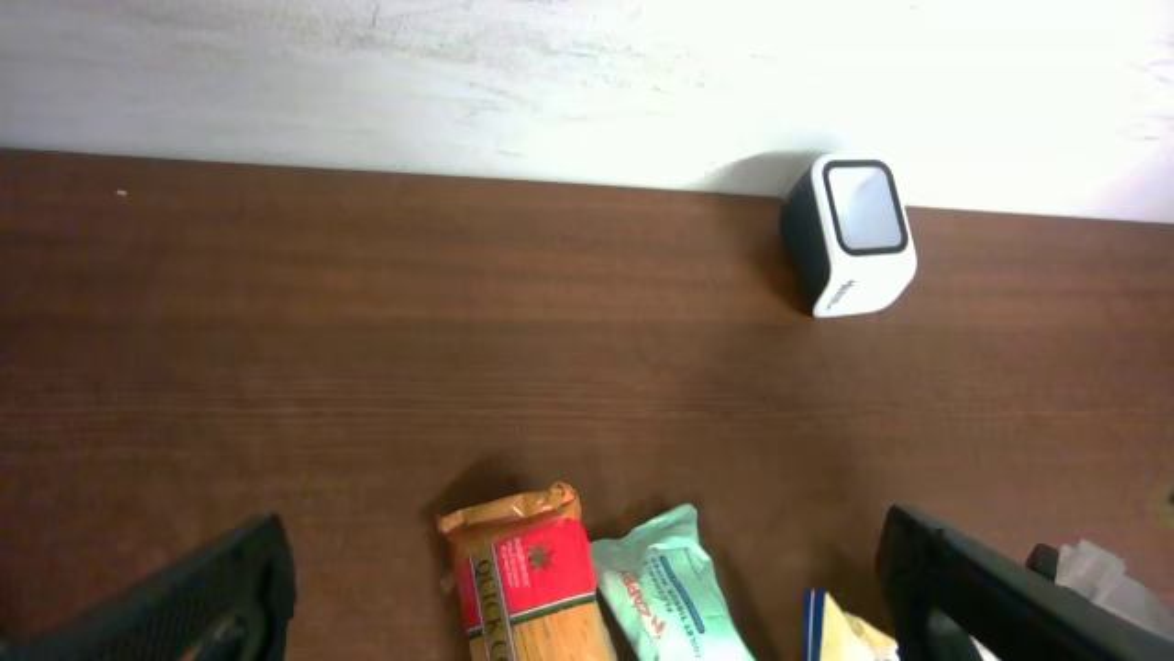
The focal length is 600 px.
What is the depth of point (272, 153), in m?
0.50
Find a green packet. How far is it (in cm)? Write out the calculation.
Location: (653, 566)
Edges: (618, 620), (716, 582)
Apparent size = √((716 − 618)² + (620 − 582)²) = 105 px
Real size ≈ 6.6 cm
Depth = focal length × real size / apparent size = 600 × 6.6 / 105 = 37.7 cm
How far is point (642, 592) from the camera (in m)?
0.35
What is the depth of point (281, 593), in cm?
9.6
